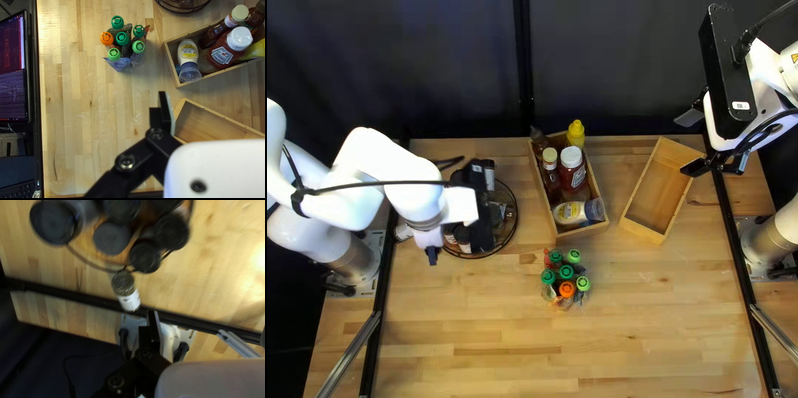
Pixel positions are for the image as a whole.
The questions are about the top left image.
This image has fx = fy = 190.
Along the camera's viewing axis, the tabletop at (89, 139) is 0.641m out.
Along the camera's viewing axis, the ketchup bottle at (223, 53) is 0.493m out.
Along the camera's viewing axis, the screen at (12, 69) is 0.672m out.
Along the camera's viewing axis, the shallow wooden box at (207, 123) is 0.621m out.
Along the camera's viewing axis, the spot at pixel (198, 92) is 0.630m out.
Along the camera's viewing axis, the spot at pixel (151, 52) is 0.637m out.
